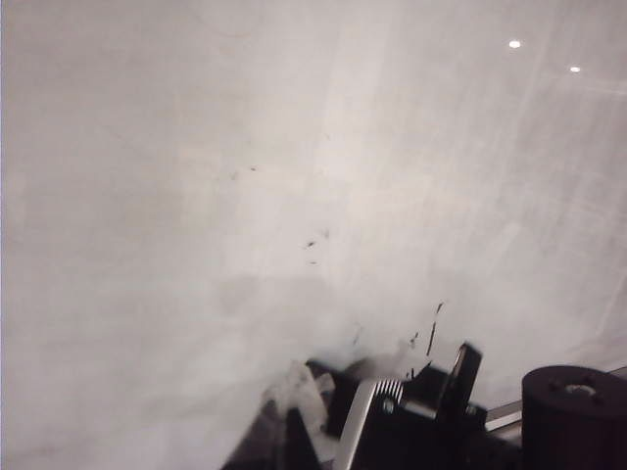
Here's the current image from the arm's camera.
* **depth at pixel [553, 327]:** 547 millimeters
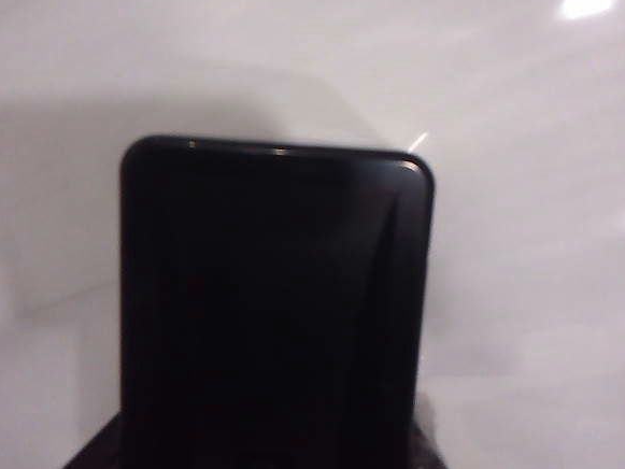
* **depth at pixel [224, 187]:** 96 millimeters
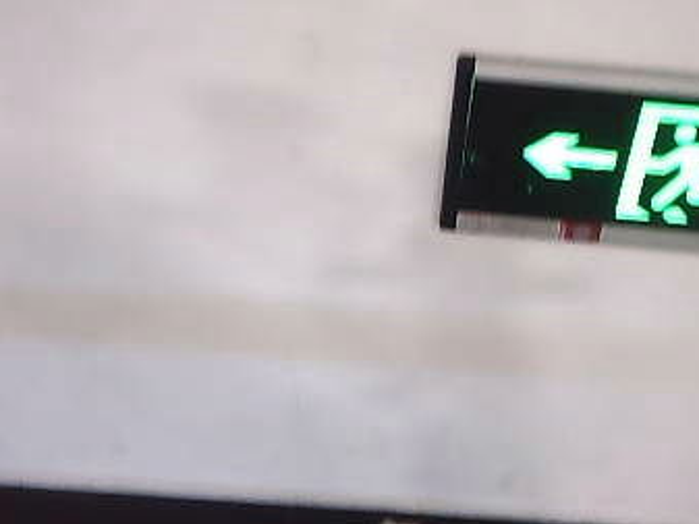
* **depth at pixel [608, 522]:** 981 millimeters
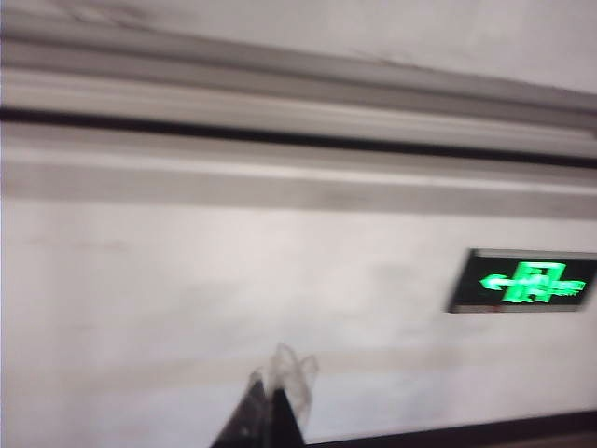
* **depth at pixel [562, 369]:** 1107 millimeters
